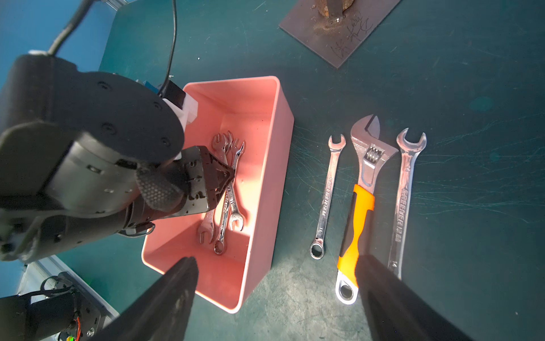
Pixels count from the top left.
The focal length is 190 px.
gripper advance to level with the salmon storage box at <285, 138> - 19 centimetres
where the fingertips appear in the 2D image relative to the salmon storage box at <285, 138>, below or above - below
